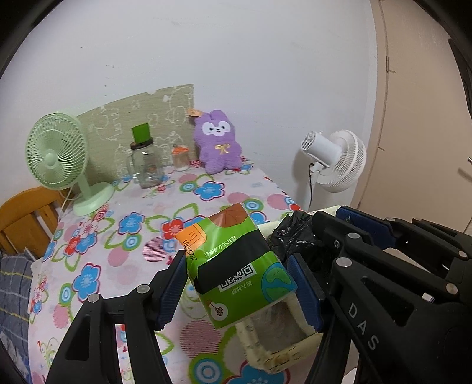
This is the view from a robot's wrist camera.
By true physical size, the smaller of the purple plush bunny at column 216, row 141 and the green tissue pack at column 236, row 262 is the green tissue pack.
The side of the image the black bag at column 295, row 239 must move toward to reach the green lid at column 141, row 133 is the left.
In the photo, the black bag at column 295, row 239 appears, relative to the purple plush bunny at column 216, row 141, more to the right.
